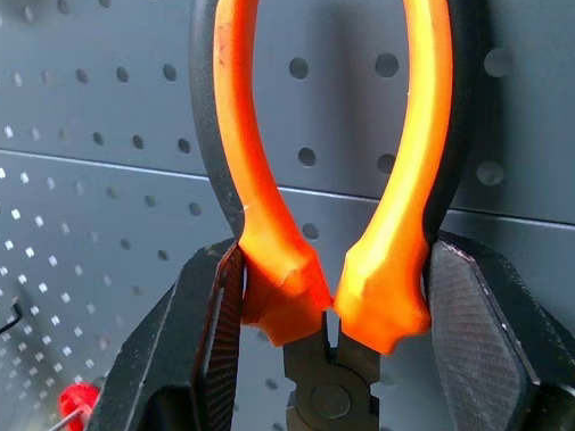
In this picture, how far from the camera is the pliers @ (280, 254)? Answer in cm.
8.8 cm.
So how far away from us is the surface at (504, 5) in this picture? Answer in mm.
Roughly 91 mm from the viewpoint.
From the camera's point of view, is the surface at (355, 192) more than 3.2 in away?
yes
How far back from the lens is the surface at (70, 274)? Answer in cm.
Maybe 23.4 cm.
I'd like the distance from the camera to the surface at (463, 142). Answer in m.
Roughly 0.083 m from the viewpoint.
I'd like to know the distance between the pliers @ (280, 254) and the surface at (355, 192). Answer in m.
It's about 0.049 m.
